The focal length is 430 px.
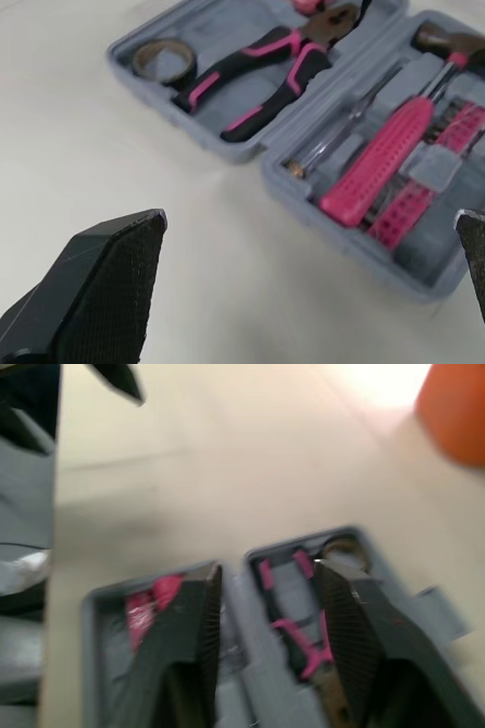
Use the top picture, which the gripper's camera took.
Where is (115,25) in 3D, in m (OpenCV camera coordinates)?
(-0.091, -0.113, 0.320)

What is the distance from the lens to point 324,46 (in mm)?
291

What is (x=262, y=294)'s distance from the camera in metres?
0.213

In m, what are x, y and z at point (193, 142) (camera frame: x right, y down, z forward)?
(-0.029, -0.023, 0.262)

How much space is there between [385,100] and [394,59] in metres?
0.040

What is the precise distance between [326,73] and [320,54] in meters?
0.017

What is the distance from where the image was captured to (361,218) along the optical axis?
0.732 ft

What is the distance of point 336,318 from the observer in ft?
0.677

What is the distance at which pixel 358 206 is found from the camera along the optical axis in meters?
0.221

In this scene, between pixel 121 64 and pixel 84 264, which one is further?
pixel 121 64

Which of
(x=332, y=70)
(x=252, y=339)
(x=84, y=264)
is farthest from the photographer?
(x=332, y=70)

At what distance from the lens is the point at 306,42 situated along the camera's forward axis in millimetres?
294

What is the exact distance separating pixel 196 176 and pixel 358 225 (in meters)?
0.095

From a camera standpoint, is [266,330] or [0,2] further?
[0,2]

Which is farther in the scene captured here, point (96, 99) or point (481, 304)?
point (96, 99)

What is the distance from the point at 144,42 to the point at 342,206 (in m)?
0.175

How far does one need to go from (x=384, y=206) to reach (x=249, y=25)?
0.163 metres

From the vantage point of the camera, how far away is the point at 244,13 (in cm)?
31.6

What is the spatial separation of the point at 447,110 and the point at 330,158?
0.087 metres

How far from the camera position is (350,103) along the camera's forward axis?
26.4cm

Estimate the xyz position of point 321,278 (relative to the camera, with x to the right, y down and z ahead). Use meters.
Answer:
(0.041, 0.050, 0.217)

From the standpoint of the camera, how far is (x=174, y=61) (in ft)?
0.950

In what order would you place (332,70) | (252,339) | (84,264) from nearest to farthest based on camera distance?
(84,264), (252,339), (332,70)
